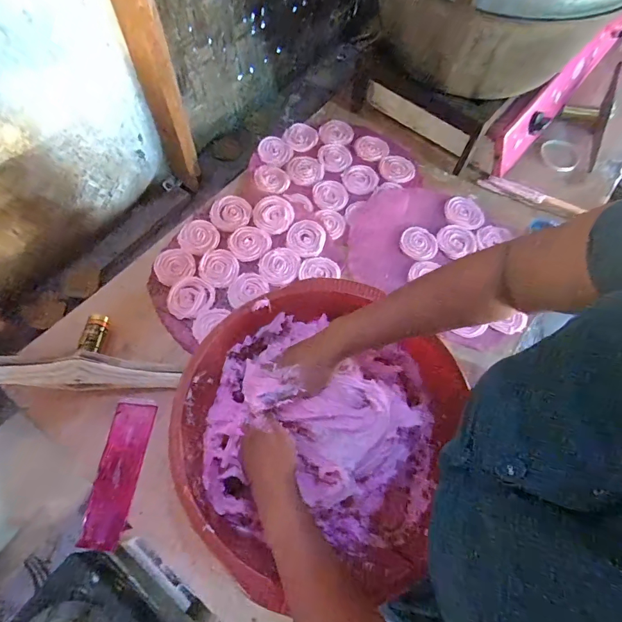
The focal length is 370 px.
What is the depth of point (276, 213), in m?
0.743
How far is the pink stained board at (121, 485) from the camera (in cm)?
53.8
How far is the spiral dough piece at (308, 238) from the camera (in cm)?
73.0
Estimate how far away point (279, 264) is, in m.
0.698
